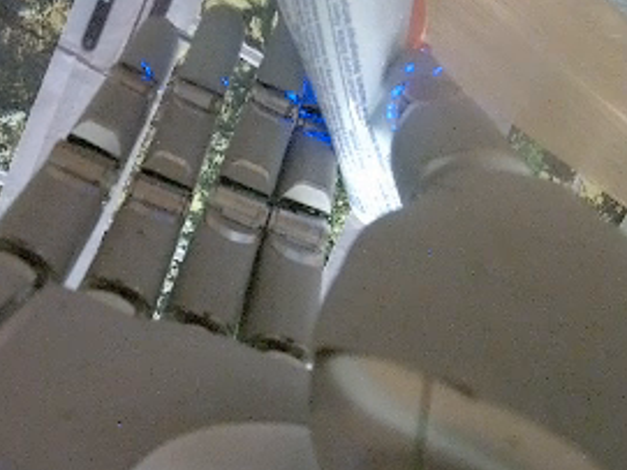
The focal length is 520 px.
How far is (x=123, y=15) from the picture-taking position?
1.430ft

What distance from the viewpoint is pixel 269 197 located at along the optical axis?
125 mm

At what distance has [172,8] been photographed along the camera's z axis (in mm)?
450

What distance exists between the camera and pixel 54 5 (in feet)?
1.358

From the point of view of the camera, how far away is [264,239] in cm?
12.1

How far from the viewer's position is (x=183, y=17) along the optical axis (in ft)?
1.497
